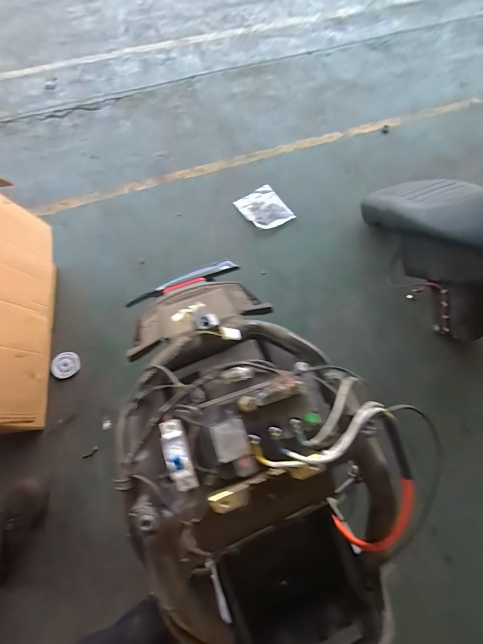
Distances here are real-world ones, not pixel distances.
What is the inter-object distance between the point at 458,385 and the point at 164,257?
117.2 centimetres

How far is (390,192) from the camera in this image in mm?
1166

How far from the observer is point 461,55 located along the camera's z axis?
5.192ft

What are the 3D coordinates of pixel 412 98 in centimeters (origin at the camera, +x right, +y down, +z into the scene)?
(81.5, -106.3, 152.1)

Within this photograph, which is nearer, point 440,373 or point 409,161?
point 440,373

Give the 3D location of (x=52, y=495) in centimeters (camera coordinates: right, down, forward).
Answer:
(-55.8, 51.4, 94.6)

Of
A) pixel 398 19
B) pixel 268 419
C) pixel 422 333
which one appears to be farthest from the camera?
pixel 398 19

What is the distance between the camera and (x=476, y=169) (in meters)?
1.377

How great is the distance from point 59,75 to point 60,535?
1.738m

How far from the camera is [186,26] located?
1.563m

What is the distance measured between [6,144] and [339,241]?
1.374 m

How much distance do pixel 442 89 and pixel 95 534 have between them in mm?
2274

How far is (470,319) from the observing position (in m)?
1.026

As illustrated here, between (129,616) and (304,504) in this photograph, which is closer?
(304,504)

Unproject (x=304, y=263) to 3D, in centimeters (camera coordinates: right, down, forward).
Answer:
(24.8, -23.0, 125.5)

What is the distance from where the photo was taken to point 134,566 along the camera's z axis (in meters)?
0.896

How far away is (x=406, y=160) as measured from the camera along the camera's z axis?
1.406m

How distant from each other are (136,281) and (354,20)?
5.797 ft

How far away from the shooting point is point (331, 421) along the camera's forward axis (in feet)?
1.203

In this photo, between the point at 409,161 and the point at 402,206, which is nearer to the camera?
the point at 402,206

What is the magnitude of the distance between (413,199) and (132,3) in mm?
1696

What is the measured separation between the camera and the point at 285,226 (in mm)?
1282

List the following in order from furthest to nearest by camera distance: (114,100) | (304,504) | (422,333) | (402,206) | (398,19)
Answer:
1. (398,19)
2. (114,100)
3. (422,333)
4. (402,206)
5. (304,504)
